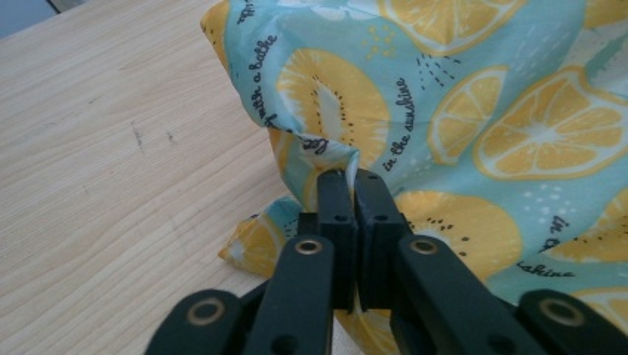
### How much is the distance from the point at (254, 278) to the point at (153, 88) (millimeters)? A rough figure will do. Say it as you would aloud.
one hundred ninety-four millimetres

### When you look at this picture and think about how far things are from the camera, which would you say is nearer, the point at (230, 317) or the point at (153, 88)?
the point at (230, 317)

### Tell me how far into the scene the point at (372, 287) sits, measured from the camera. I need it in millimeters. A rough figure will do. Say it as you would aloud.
eighty millimetres

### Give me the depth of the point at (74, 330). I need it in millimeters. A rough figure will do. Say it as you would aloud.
one hundred fifty-eight millimetres

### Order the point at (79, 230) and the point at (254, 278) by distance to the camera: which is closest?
the point at (254, 278)

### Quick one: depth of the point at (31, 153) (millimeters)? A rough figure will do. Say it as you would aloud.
two hundred forty-two millimetres

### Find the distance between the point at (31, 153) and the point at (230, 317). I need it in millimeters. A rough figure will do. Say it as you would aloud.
two hundred seventy-eight millimetres

